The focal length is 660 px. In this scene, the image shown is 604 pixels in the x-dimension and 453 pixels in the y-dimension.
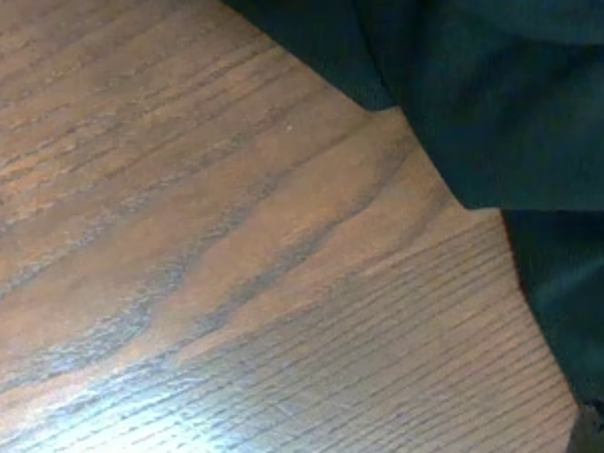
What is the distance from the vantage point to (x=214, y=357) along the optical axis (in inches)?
9.36

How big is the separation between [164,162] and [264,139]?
37 millimetres

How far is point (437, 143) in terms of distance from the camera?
0.728 feet

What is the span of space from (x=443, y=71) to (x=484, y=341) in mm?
105

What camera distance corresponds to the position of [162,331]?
0.234m

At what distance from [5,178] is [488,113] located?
0.165 meters

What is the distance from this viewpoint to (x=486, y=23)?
20.8cm

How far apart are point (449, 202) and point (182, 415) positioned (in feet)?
0.416

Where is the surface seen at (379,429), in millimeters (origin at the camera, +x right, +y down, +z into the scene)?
(28, 77, 250)

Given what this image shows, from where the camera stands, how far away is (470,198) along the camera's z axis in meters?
0.226

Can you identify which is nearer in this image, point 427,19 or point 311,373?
point 427,19

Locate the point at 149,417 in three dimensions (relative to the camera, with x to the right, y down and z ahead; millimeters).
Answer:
(-56, 70, 235)

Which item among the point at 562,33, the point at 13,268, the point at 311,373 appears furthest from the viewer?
the point at 311,373

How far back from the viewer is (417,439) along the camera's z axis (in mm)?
253

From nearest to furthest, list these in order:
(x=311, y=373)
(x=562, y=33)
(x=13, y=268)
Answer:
(x=562, y=33) → (x=13, y=268) → (x=311, y=373)

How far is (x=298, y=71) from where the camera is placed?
23.7 centimetres

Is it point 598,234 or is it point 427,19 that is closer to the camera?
point 427,19

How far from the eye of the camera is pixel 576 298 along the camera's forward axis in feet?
0.817

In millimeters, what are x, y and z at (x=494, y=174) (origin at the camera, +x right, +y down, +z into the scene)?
(63, -17, 222)

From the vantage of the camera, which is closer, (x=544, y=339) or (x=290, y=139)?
(x=290, y=139)

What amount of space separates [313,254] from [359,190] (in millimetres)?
29

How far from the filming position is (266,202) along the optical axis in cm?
23.8

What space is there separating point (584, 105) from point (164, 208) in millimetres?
144
